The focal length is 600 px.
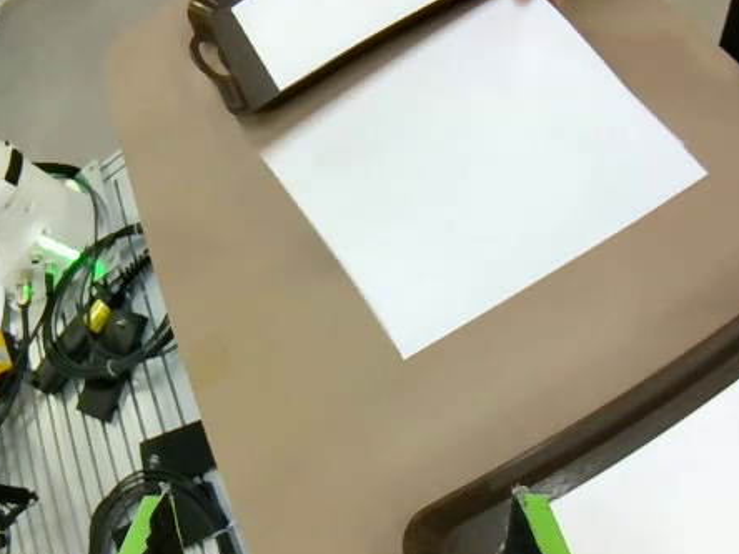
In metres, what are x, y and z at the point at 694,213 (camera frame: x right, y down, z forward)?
(0.260, -0.055, 0.431)

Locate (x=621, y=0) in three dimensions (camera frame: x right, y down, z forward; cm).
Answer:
(26.0, -28.8, 53.8)

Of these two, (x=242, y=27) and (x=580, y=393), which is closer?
(x=580, y=393)

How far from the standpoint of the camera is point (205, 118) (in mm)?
663

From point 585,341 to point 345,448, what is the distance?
0.655 feet

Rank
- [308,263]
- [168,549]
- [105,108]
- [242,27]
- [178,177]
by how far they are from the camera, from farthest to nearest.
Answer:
1. [105,108]
2. [242,27]
3. [178,177]
4. [308,263]
5. [168,549]

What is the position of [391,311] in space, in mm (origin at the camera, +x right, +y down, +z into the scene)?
(18, 28, 486)

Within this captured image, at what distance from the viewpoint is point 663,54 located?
1.635ft

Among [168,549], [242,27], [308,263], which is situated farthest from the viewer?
[242,27]

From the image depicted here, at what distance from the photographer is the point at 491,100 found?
537mm

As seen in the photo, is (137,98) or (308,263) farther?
(137,98)

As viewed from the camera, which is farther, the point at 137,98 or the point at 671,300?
the point at 137,98

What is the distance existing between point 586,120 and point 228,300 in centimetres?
36.2

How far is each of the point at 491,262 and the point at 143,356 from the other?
0.452 meters

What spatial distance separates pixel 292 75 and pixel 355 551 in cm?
48.4

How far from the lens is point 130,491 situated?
0.649 metres

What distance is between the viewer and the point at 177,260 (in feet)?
1.936

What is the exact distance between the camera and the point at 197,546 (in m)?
0.600

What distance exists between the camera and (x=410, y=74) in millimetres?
584

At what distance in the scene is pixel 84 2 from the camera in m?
2.819

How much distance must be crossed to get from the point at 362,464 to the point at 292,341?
12.5 centimetres

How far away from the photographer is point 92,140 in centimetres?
218.4

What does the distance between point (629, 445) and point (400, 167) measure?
309 mm
